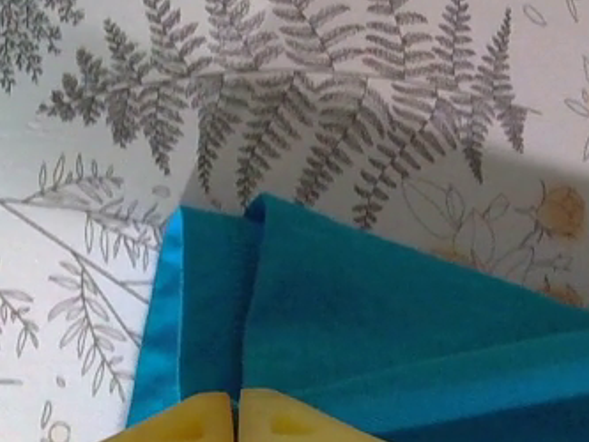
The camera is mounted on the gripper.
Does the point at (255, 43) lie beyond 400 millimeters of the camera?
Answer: nope
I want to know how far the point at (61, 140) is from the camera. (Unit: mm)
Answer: 188 millimeters
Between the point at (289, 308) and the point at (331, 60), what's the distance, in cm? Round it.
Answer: 8 centimeters
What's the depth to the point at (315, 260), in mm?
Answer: 203 millimeters
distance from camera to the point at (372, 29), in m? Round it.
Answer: 0.22 meters
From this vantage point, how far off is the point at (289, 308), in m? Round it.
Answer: 0.20 meters
